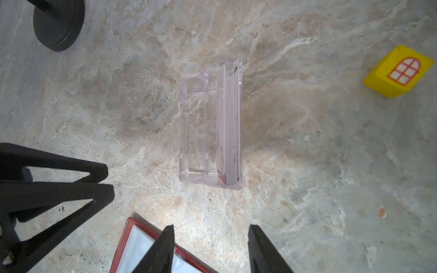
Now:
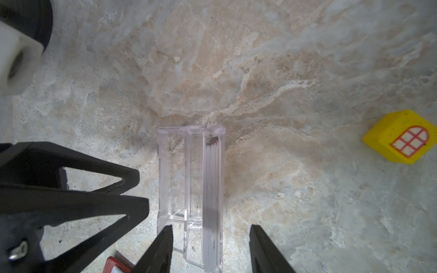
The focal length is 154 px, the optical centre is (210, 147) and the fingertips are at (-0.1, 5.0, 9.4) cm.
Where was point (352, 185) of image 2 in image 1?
[356, 124]
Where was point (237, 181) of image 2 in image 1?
[250, 133]
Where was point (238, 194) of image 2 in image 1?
[251, 145]
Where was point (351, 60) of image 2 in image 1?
[348, 16]
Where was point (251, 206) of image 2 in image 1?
[264, 154]
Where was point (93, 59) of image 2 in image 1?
[119, 41]
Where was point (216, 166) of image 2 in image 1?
[236, 95]
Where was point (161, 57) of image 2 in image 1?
[180, 32]
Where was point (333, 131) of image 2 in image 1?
[335, 78]
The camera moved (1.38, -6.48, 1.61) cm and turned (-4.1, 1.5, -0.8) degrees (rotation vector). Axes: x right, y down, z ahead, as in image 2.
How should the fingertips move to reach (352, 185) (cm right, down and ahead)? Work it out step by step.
Match in image 1: (356, 124)
Lens distortion: small
Without the rotation = (356, 124) rotated by (4.1, -1.5, 0.8) degrees = (351, 115)
Parallax in y = 115 - 185 = -70 px
Pixels from centre = 115 - 147 = -32 px
Depth = (focal length * move down - pixels from centre * move ahead) / parallax = (154 * (-6.48) - (-32) * 1.61) / (-70) = (-997.92 - (-51.52)) / (-70) = -946.4 / (-70) = 13.5 cm
Right of the camera: about 12.5 cm
Down from the camera: about 3.1 cm
Offset = (right, down, depth) - fingertips = (12.5, 3.1, 13.5) - (-0.1, 5.0, 9.4) = (12.6, -1.9, 4.1) cm
Between the fingers? no
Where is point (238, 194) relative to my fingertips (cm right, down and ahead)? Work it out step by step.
Match in image 1: (251, 145)
Lens distortion: small
Without the rotation = (251, 145) rotated by (4.1, -1.5, 0.8) degrees = (247, 135)
Parallax in y = 135 - 194 = -59 px
Pixels from centre = 135 - 147 = -12 px
Depth = (focal length * move down - pixels from centre * move ahead) / parallax = (154 * (-6.48) - (-12) * 1.61) / (-59) = (-997.92 - (-19.32)) / (-59) = -978.6 / (-59) = 16.6 cm
Right of the camera: about 3.0 cm
Down from the camera: about 4.7 cm
Offset = (right, down, depth) - fingertips = (3.0, 4.7, 16.6) - (-0.1, 5.0, 9.4) = (3.1, -0.3, 7.2) cm
Between the fingers? no
